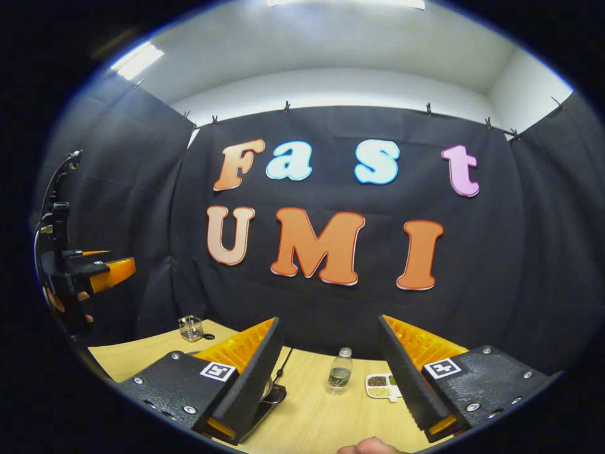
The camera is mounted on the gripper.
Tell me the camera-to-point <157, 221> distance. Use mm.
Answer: 820
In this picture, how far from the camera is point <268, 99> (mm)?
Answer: 886
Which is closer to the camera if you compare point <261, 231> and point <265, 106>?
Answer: point <261, 231>
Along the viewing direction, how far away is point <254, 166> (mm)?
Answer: 779
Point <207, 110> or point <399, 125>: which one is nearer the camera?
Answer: point <399, 125>
